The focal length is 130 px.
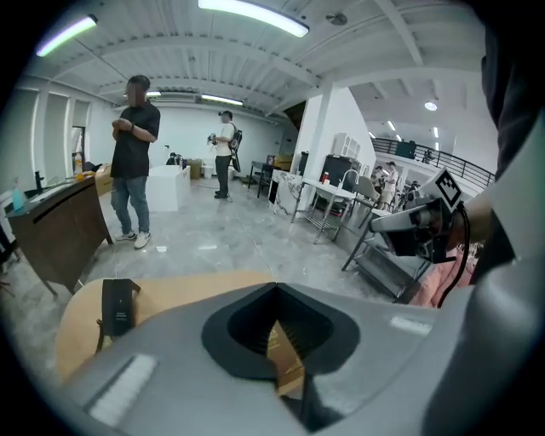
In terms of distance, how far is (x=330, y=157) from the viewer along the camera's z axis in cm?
198.4

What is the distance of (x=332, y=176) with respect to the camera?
202.2cm

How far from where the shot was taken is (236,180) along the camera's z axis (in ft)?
14.622

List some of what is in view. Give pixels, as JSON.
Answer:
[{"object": "book", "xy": [285, 357]}]

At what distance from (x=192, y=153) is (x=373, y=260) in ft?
17.727

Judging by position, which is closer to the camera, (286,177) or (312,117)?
(286,177)

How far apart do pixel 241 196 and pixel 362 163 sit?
13.207 ft

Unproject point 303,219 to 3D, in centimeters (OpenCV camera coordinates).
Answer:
(56.2, 1.6, 244.8)

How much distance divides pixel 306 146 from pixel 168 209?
3.079 m

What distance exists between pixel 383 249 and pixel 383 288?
519 millimetres

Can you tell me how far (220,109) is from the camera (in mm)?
3176

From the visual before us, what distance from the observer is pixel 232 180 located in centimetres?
432.0

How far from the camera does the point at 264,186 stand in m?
3.930

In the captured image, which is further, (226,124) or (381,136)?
(381,136)

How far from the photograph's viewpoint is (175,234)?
1262 millimetres

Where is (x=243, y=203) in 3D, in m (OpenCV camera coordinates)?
(-0.656, -0.320, 2.594)

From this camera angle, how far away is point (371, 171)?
13.746 feet

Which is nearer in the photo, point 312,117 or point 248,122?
point 312,117
